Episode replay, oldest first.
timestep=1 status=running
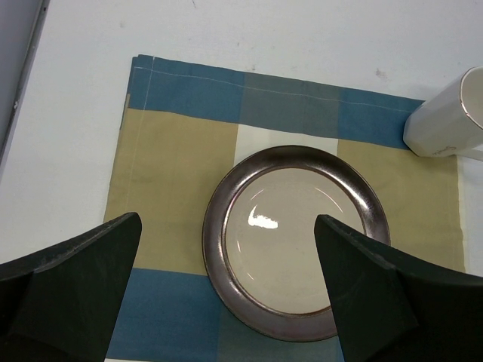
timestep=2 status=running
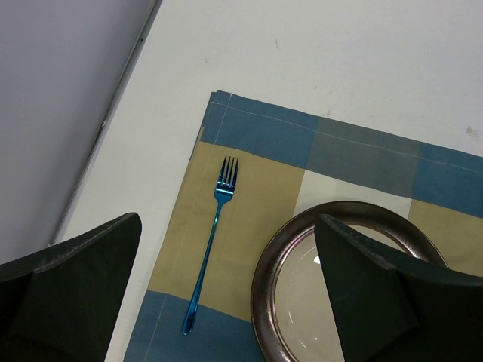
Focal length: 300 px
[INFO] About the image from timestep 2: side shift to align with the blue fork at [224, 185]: 0.5 inches left.
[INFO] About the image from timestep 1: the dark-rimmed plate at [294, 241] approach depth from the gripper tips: 3.6 inches.
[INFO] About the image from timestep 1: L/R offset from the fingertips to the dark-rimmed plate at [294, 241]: 2.9 inches right.
